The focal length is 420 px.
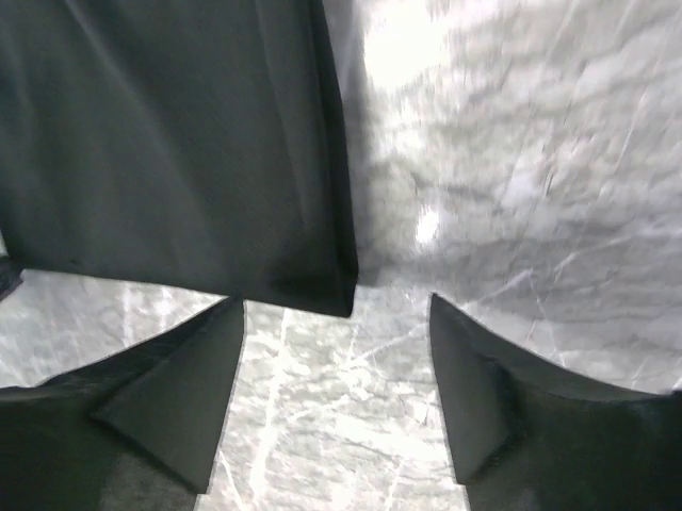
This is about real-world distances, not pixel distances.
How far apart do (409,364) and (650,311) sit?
89 millimetres

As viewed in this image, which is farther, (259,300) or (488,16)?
(259,300)

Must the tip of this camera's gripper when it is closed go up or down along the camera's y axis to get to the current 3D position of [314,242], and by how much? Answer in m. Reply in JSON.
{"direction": "up", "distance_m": 0.023}

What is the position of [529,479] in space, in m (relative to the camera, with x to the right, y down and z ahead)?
(0.029, 0.036, 0.067)

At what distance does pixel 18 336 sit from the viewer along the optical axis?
324 mm

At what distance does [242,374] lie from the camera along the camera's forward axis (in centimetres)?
22.7

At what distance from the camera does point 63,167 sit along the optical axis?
0.21m

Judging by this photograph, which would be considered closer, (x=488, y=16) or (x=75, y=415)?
(x=75, y=415)

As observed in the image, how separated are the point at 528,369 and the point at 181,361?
7.4 centimetres

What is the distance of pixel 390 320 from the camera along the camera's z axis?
0.17m

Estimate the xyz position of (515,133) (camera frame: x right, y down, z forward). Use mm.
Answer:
(51, -37, 129)

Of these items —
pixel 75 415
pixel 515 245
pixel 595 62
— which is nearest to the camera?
pixel 75 415

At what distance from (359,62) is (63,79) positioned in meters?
0.15

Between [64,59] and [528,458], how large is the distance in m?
0.23

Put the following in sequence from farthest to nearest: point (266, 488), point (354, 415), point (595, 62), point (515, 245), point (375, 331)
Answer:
point (266, 488) > point (354, 415) > point (375, 331) > point (515, 245) > point (595, 62)

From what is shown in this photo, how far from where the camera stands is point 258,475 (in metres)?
0.26

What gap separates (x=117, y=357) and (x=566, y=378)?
0.299 ft

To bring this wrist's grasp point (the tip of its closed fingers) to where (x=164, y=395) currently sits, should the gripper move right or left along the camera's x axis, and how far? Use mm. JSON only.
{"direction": "left", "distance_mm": 33}

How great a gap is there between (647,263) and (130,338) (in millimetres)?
268

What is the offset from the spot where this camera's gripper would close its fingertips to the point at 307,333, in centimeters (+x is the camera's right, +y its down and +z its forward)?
(-1.4, 1.9, 4.7)

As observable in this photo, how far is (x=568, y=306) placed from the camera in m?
0.14

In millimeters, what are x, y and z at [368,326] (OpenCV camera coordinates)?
(8, 31, 180)

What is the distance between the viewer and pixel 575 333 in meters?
0.14

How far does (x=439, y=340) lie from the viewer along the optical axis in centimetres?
12.9

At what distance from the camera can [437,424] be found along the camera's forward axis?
185 millimetres

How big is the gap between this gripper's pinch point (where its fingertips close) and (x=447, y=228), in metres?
0.05

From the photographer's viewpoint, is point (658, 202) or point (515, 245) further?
point (515, 245)
